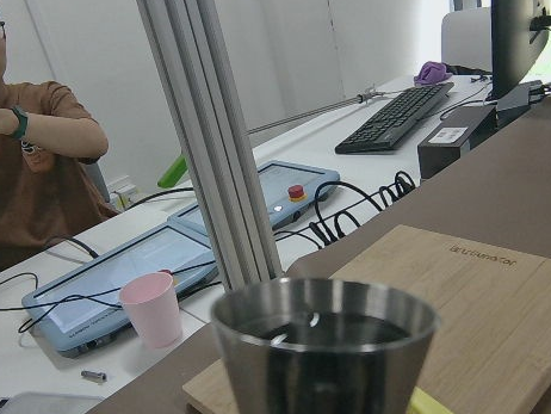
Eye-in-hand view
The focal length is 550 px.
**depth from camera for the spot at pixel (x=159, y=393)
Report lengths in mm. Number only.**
514

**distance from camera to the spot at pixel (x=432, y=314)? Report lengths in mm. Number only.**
113

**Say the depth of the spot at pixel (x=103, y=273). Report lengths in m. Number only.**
0.932

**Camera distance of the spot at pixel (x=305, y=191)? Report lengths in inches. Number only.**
41.5

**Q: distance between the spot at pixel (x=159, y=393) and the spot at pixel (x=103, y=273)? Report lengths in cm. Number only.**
46.0

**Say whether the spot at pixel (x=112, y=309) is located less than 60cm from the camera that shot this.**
No.

